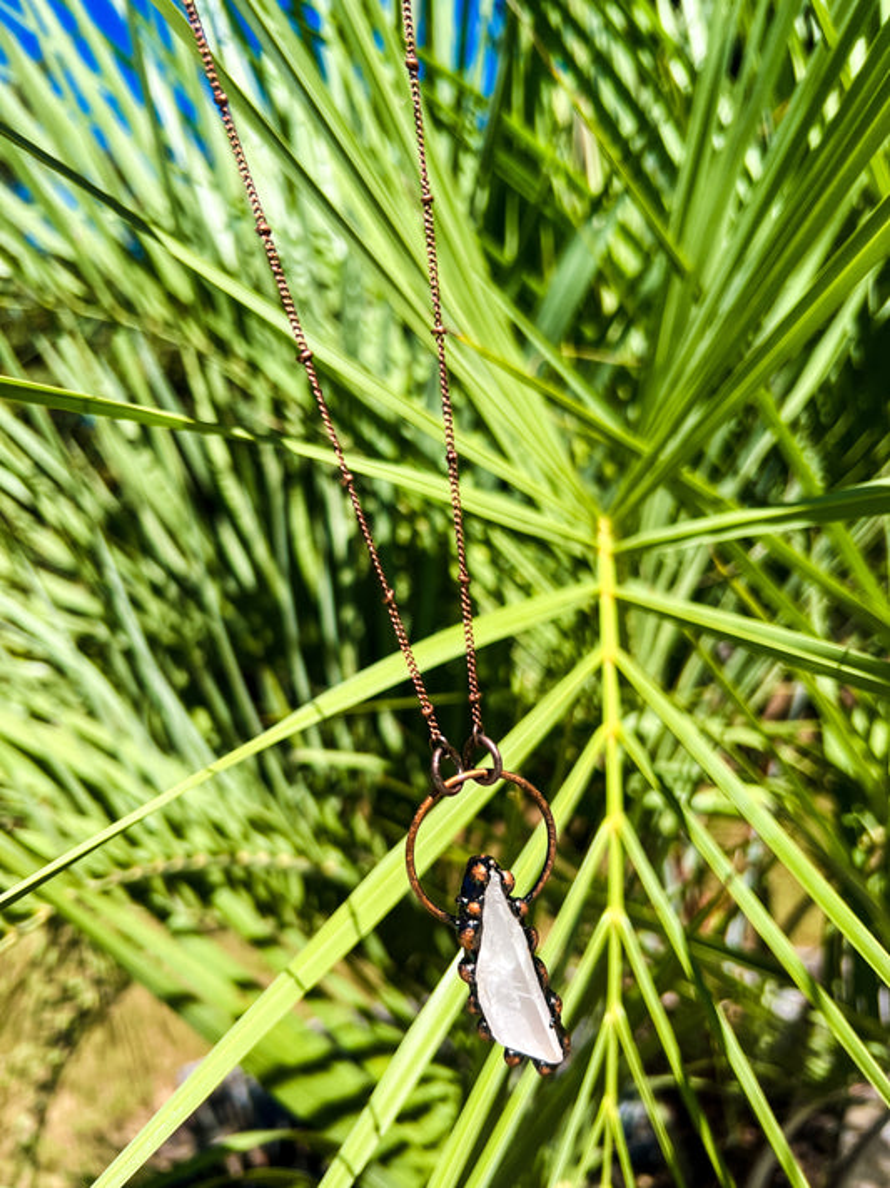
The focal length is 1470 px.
### what depth is the quartz crystal pendant at (506, 969) at
Options: 416 mm | 245 mm | 706 mm | 1199 mm
245 mm

### How much distance separates the camera from the point at (875, 353)?
Options: 336 mm | 696 mm | 1440 mm | 2979 mm
336 mm

### distance camera the point at (690, 233)
Options: 296 mm | 111 mm | 182 mm
296 mm

### How far away does the point at (506, 1020) sit from the point where this was shot?
Options: 240 mm | 1318 mm | 748 mm | 424 mm
240 mm

### I'm wondering how far the point at (875, 353) is from the point at (2, 926).
Options: 2200 mm | 226 mm | 483 mm | 1031 mm
226 mm

### how far is it the point at (690, 233) to the quartz crystal pendant at (506, 969)
Options: 306 mm | 73 mm | 149 mm | 36 mm
149 mm

### What's the distance from my viewpoint to the point at (2, 926)?
Options: 149 mm | 294 mm
294 mm

